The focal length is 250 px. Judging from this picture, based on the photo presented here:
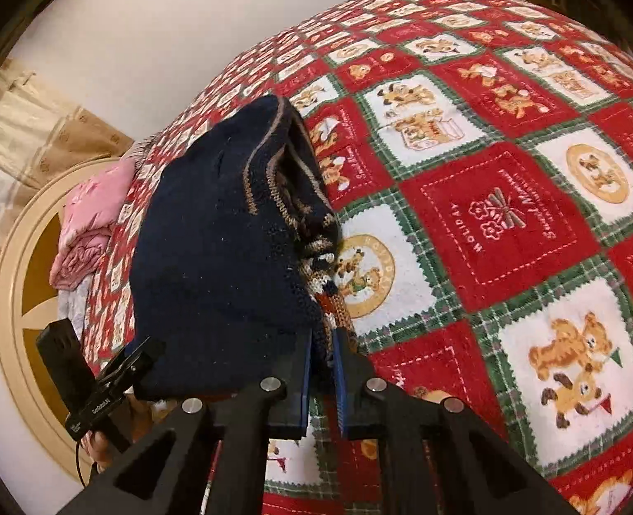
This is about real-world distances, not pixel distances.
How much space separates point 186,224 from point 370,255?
0.490 ft

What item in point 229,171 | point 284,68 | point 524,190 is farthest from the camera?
point 284,68

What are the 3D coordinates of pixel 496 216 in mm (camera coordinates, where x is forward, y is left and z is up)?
(112, -98, 23)

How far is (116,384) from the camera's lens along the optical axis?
0.450ft

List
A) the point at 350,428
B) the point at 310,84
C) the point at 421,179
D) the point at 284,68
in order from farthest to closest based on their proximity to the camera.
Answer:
the point at 284,68
the point at 310,84
the point at 421,179
the point at 350,428

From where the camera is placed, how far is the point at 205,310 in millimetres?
163

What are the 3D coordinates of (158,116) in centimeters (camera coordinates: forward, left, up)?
(143.0, 120.3, 108.3)

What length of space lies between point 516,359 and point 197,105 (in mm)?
1129

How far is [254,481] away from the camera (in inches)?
1.53

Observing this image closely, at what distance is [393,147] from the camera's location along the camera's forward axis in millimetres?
175

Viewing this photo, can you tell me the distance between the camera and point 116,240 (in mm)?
595

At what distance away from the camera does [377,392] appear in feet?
0.229

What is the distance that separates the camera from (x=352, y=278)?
14.6 centimetres

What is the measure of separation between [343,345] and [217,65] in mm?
2027

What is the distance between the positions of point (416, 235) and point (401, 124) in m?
0.110

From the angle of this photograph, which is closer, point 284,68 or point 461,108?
point 461,108

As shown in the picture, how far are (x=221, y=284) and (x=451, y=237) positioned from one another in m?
0.141

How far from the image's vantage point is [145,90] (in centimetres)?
122.9

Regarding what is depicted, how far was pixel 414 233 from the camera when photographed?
13.7cm

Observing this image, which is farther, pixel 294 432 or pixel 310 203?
pixel 310 203

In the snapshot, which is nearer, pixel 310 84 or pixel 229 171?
pixel 229 171

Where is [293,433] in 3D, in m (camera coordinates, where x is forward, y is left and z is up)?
(0.062, 0.007, -0.052)

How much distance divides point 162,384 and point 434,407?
0.678 ft
